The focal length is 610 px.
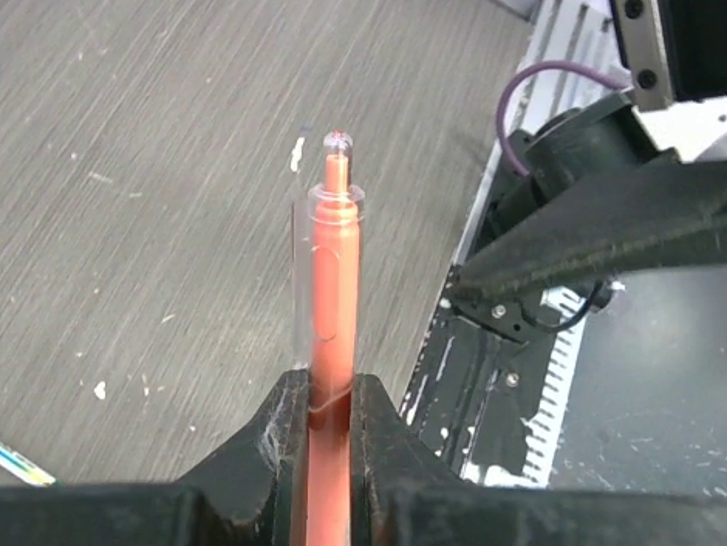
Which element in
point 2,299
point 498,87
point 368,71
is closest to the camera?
point 2,299

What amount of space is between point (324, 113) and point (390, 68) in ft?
0.289

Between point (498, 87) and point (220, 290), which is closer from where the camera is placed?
point (220, 290)

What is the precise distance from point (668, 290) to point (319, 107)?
0.357 m

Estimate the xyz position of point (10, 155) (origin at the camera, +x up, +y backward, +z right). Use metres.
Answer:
(0.081, -0.408, -0.244)

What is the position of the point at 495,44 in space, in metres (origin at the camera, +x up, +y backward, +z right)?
(0.224, -0.617, 0.129)

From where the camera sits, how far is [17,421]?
34.9cm

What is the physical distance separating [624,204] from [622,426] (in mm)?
396

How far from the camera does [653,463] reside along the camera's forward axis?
1.618 ft

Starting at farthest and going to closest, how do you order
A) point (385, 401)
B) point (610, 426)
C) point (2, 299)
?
1. point (610, 426)
2. point (2, 299)
3. point (385, 401)

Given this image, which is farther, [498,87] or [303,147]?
[498,87]

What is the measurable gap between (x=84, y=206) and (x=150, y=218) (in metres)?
0.045

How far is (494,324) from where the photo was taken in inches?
19.06

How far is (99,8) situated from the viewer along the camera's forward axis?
477 millimetres

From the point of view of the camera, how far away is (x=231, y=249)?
439 mm

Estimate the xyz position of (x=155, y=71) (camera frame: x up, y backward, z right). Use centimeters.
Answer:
(15.6, -47.3, -16.2)

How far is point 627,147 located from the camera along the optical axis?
1.328 feet

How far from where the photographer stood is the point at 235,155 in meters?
0.470

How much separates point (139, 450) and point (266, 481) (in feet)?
1.066

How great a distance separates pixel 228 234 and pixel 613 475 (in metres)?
0.352

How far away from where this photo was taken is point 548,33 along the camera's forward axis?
651mm

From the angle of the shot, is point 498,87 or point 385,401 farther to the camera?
point 498,87

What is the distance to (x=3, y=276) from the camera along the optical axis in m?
0.378
